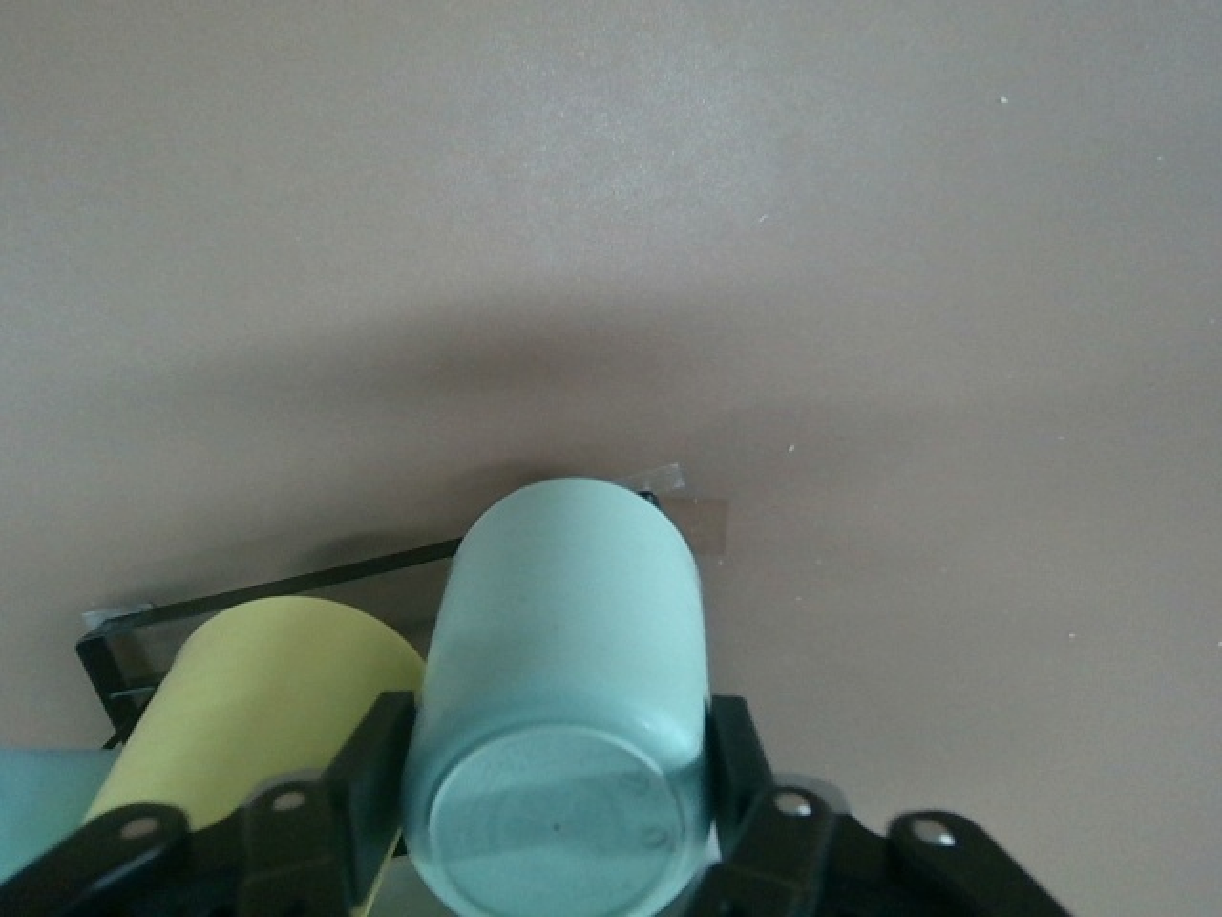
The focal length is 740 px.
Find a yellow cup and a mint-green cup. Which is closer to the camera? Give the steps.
Yellow cup: at (266, 709), depth ≈ 17.4 cm
Mint-green cup: at (564, 690), depth ≈ 12.5 cm
Depths: 12.5 < 17.4
Answer: mint-green cup
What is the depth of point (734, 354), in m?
0.265
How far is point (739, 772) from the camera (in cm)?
12.3
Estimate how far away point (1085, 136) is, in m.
0.251
